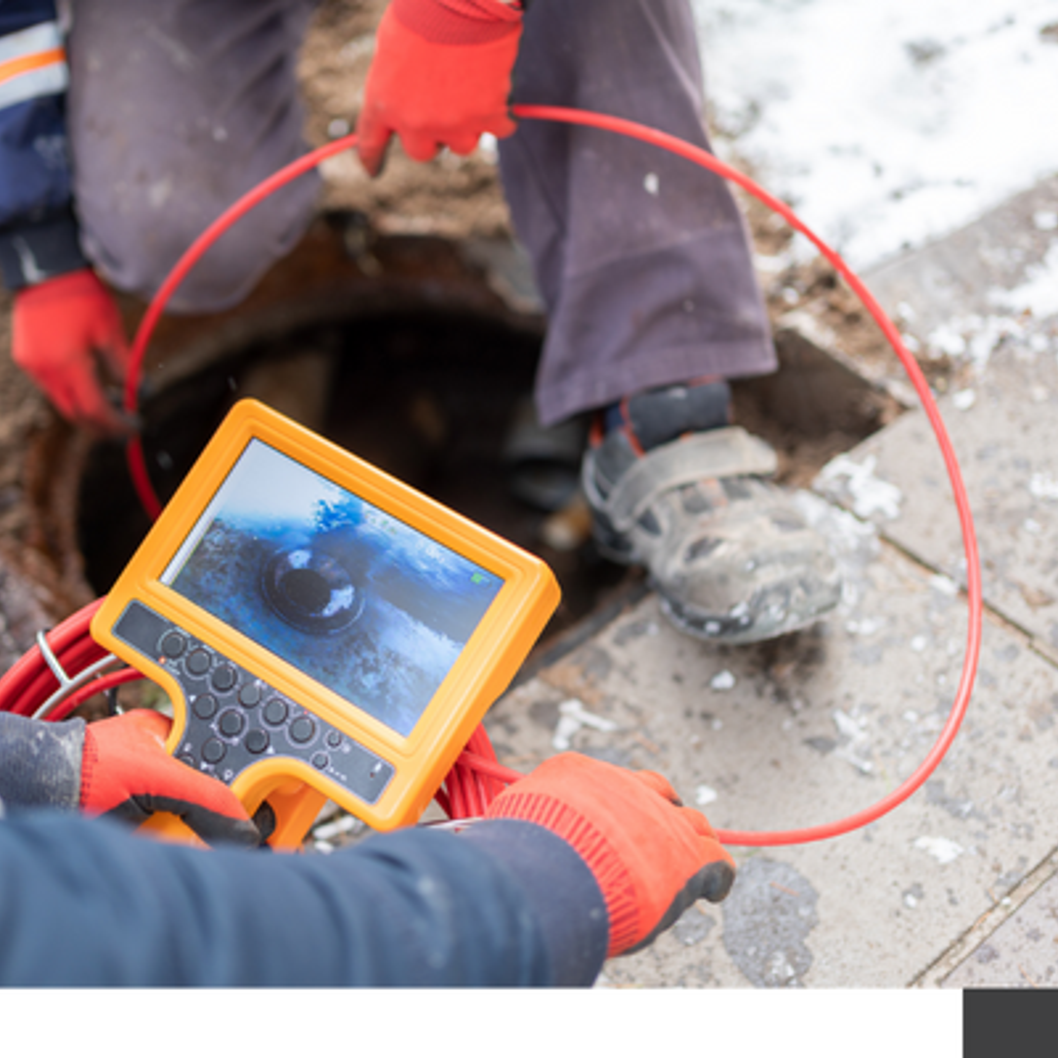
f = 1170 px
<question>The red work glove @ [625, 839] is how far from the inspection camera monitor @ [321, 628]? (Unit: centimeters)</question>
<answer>21.5 centimeters</answer>
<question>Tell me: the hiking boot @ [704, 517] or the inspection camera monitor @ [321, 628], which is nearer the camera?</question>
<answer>The inspection camera monitor</answer>
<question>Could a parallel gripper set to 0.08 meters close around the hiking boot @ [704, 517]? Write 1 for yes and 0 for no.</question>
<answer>0</answer>
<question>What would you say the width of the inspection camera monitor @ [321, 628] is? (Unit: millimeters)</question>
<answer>223 millimeters</answer>
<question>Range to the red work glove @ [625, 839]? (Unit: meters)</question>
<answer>0.603 meters</answer>
